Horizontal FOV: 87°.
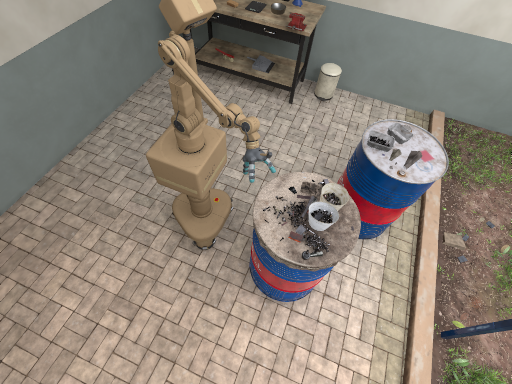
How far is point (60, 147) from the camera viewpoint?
266.4 cm

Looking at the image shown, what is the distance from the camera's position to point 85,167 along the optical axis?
8.815 ft

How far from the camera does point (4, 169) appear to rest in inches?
88.60

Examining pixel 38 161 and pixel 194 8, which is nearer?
pixel 194 8

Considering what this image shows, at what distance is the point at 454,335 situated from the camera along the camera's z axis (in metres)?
1.865

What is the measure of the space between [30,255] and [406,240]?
319.0cm

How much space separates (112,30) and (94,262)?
7.519 ft

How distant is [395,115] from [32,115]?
3.825 meters

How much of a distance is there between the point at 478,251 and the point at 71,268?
343.9cm

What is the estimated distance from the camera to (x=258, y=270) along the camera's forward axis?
1.874m

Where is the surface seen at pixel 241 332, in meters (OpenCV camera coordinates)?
(-0.105, 1.019, 1.961)

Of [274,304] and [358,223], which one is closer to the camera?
[358,223]

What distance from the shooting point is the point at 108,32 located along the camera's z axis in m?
2.718

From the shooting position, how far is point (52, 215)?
2.382 metres

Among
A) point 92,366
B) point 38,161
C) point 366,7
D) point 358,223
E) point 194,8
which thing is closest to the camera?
point 194,8

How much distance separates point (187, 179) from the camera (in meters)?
1.522

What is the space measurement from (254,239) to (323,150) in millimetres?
1697

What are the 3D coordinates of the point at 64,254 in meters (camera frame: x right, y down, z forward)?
(-1.559, 0.509, 2.201)

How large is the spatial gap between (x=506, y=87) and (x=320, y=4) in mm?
2185

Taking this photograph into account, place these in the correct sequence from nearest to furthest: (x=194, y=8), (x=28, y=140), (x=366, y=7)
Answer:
(x=194, y=8), (x=28, y=140), (x=366, y=7)

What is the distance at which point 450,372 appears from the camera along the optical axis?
1870 millimetres

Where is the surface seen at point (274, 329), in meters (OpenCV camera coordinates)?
(0.136, 1.009, 1.984)
